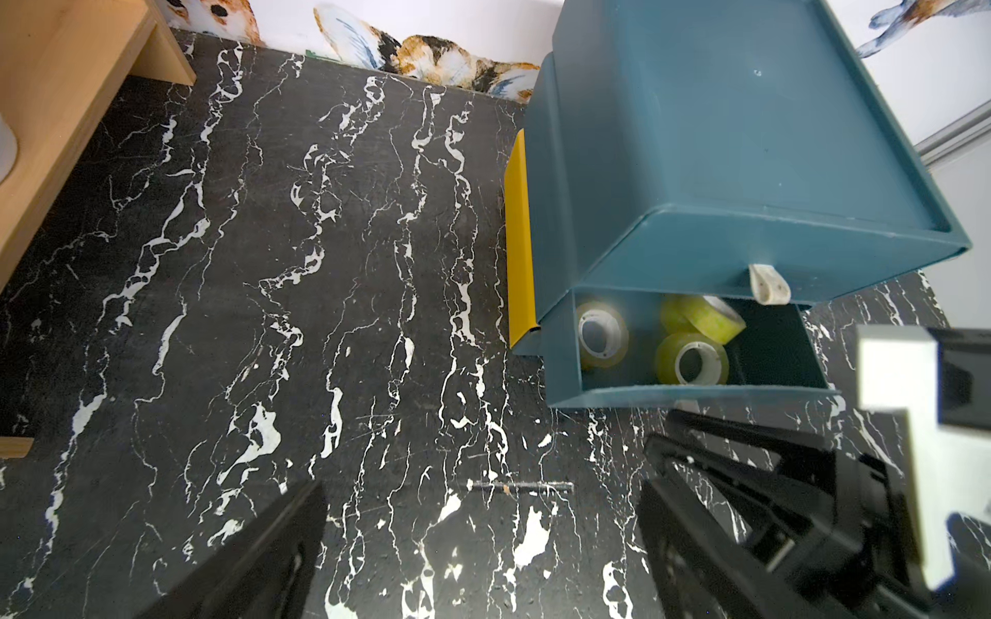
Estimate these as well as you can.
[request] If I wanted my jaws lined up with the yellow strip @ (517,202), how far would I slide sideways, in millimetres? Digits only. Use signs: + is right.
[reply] +32
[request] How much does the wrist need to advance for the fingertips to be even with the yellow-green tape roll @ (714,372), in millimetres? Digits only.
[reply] 169
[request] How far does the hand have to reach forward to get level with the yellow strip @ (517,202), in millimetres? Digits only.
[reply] 279
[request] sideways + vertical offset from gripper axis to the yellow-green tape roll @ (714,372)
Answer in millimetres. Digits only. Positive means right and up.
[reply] +190, -90
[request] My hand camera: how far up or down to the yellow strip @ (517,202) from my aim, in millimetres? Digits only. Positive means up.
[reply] +17
